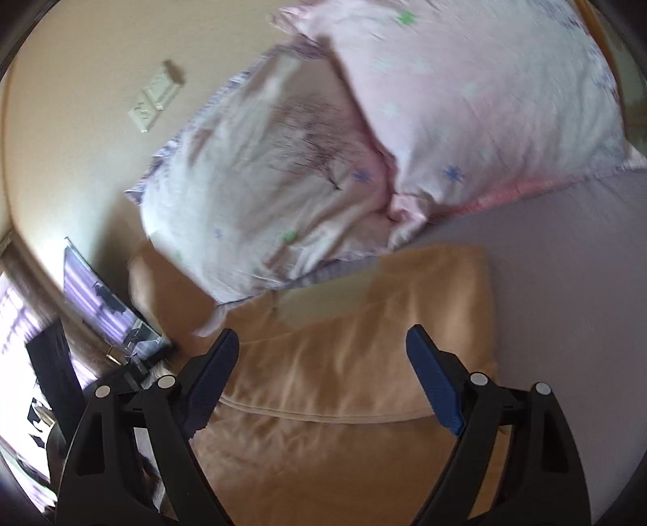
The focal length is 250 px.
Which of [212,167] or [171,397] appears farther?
[212,167]

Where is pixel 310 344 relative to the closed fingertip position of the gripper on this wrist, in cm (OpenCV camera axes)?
(-1.6, 6.1, 15.9)

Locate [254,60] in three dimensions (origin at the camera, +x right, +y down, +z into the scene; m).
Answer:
(-0.120, -0.356, 0.319)

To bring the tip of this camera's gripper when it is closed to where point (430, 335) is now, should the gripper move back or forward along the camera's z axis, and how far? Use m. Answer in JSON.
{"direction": "forward", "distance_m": 0.081}

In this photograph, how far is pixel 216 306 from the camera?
49.1cm

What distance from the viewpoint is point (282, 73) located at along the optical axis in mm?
260

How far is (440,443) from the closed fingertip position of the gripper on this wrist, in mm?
132

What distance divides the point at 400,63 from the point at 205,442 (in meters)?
0.530

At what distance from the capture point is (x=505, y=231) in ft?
0.785

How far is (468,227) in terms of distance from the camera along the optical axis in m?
0.280

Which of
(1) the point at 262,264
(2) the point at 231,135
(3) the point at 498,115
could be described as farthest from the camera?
(1) the point at 262,264

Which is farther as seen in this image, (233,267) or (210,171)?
(233,267)

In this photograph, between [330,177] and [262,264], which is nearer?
[330,177]

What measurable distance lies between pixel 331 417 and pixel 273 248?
0.245m

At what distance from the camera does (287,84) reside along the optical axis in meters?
0.265

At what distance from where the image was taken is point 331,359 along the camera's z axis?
0.842 ft

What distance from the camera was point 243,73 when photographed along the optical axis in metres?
0.279

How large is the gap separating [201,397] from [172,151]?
1.504 ft

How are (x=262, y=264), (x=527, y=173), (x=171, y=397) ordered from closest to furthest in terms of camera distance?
(x=171, y=397), (x=527, y=173), (x=262, y=264)

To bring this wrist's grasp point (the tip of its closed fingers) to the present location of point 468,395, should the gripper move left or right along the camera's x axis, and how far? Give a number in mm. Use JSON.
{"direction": "right", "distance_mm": 49}

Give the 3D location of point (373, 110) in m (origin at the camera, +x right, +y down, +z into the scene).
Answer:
(0.063, -0.191, 0.266)

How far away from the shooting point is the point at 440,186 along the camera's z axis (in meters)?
0.275

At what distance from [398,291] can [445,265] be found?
0.194ft

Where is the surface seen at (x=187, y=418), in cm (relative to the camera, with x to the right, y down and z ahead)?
(-4.5, 5.1, 6.1)

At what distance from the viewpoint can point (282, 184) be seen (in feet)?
1.056

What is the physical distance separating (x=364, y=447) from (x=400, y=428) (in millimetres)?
35

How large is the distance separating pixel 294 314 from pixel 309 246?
0.327 feet
